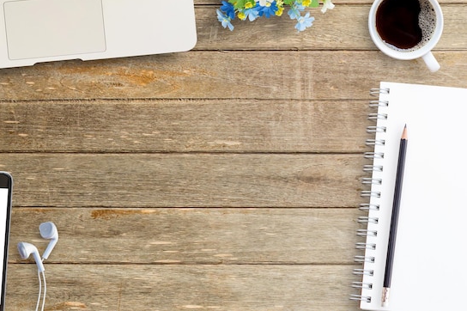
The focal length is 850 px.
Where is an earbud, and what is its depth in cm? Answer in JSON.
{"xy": [49, 234], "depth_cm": 89.6}
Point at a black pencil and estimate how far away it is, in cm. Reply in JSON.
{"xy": [393, 222], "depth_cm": 89.3}
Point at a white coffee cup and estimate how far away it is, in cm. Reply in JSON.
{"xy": [422, 45], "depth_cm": 88.7}
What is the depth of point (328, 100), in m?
0.913
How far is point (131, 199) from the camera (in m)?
0.915
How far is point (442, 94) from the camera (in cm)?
89.8
